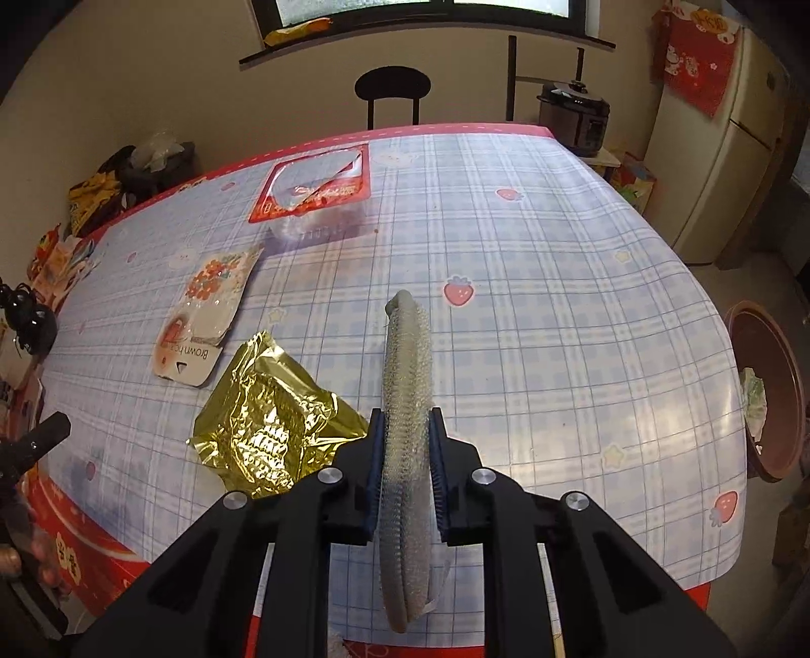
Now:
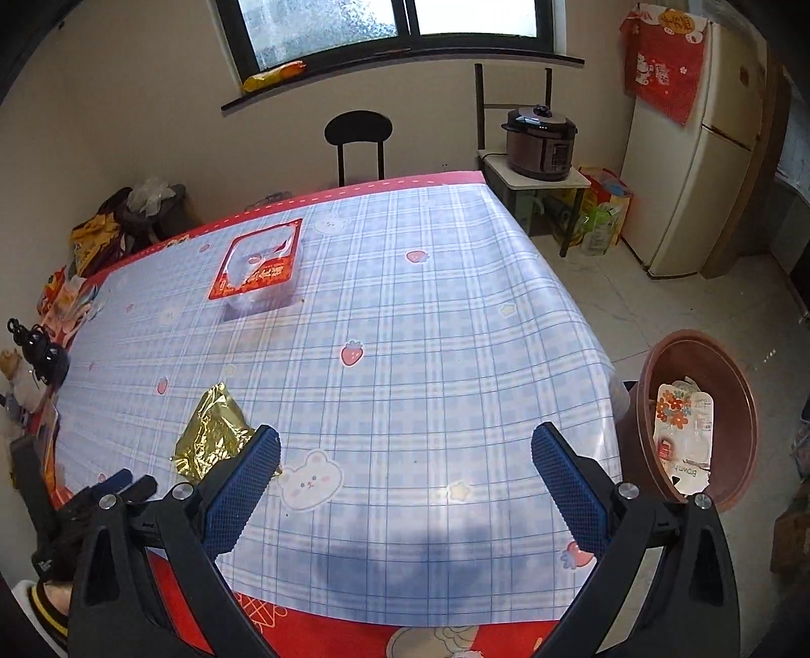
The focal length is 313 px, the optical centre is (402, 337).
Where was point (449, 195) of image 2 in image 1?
[523, 143]
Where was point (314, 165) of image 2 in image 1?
[335, 125]
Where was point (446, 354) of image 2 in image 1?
[572, 297]
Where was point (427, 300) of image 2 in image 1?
[535, 239]
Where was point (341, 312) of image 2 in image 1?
[433, 244]
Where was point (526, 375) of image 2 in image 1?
[657, 323]
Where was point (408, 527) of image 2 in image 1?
hidden
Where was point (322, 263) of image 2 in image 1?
[393, 194]
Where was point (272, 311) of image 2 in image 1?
[334, 243]
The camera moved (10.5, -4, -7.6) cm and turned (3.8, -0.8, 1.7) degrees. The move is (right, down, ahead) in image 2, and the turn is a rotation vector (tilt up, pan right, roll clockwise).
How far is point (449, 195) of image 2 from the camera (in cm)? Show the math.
Same point in image 1: (523, 143)
Lens distortion: too large to triangulate
Depth ≈ 48.0 cm
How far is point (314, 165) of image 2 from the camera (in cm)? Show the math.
Same point in image 1: (335, 125)
Lens distortion: too large to triangulate
Depth ≈ 120.0 cm
